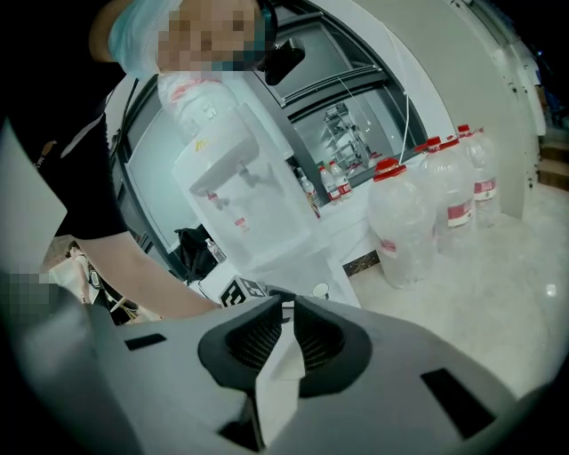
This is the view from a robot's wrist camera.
<question>distance the dispenser at (x=250, y=205) and the white table at (x=334, y=283)
In centimetres, please. A rough figure will do.</question>
<answer>about 41 cm</answer>
<question>Out of the white table at (x=334, y=283) and the spot at pixel (x=203, y=135), which is closer in?</question>
<answer>the spot at pixel (x=203, y=135)</answer>
<question>Range to the dispenser at (x=250, y=205), in centimetres? A rough figure will do.</question>
<answer>about 38 cm</answer>
<question>Give me the direct distance from the spot at pixel (x=203, y=135) to the spot at pixel (x=410, y=232). In centimetres, please. A rough figure will do.</question>
<answer>about 69 cm</answer>
